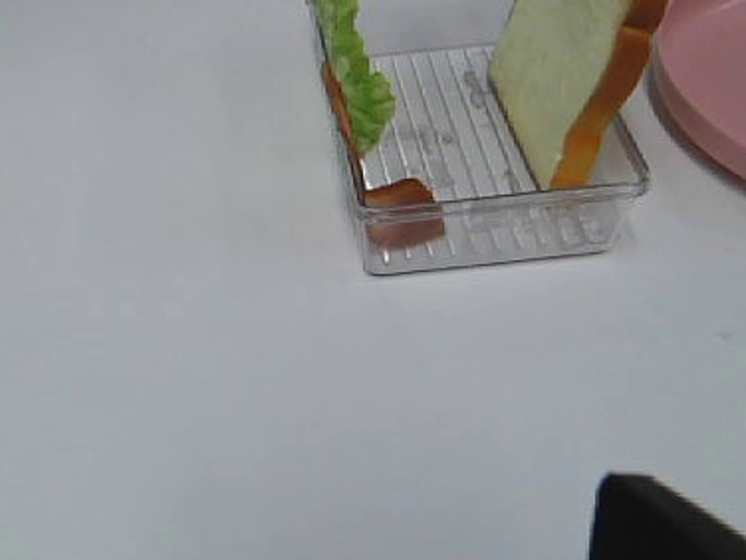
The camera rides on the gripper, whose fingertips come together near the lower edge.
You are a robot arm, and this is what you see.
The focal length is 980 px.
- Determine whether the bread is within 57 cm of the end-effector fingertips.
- Yep.
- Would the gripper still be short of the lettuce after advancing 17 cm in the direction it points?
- Yep.
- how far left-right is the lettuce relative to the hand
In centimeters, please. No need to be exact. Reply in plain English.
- It's 6 cm right.
